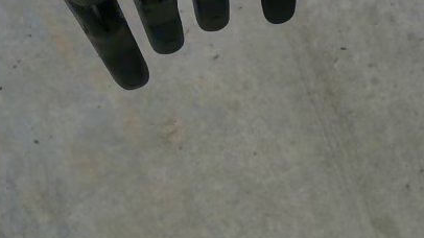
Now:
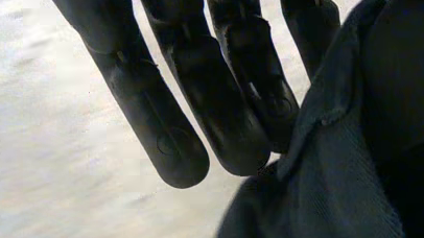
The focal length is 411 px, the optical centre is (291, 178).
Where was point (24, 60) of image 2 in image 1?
out of view
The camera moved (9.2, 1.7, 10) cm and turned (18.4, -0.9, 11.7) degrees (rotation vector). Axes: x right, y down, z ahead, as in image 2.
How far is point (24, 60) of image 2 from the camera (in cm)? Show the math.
Match in image 1: out of view, so can't triangulate
Depth by eye ≈ 62.8 cm
